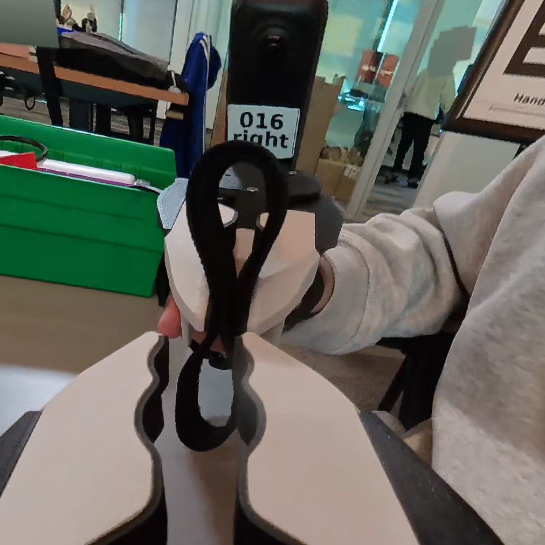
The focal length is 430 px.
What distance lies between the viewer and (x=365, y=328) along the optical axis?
381 mm

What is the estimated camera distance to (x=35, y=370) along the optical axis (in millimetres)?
278

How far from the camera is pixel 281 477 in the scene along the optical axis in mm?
73

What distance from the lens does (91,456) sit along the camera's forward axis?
72mm

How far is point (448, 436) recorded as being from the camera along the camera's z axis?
0.292m

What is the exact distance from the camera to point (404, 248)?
0.413 meters

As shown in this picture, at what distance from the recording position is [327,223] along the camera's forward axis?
0.223 metres

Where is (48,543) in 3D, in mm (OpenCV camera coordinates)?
(-34, 41, 55)

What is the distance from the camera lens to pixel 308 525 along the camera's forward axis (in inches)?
2.52

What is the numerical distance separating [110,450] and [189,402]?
87mm

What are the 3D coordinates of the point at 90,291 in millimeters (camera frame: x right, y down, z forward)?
(-176, 19, 400)

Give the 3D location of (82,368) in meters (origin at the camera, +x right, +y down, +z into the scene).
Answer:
(-0.141, 0.070, 0.295)

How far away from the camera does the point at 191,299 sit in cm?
16.1
